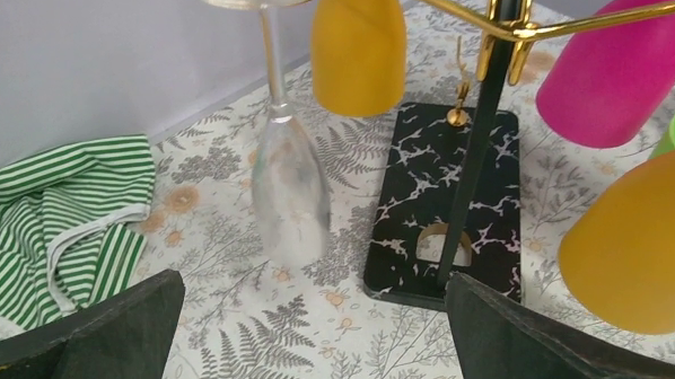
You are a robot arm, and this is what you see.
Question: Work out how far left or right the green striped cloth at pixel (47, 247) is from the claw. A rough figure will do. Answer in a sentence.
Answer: The lateral offset of the green striped cloth from the gripper fingertips is 11 in left.

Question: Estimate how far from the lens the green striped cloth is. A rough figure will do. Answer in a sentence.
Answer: The z-distance from the camera to the green striped cloth is 17 in.

